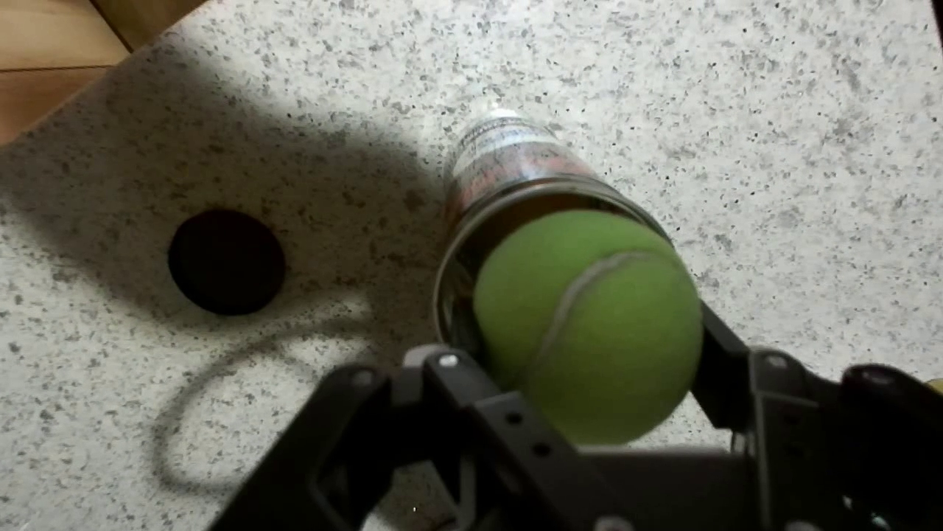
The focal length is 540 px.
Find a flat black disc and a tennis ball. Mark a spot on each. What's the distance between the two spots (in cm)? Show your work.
Flat black disc: pixel (227, 262), depth ≈ 37.8 cm
Tennis ball: pixel (589, 317), depth ≈ 13.4 cm
Difference in the image plane ≈ 20.2 cm
Depth difference = 37.8 - 13.4 = 24.4 cm
Distance = √(difference in the image plane² + depth difference²) = √(20.2² + 24.4²) = 31.7 cm
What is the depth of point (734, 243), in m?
0.400
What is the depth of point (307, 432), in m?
0.098
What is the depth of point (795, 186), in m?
0.384
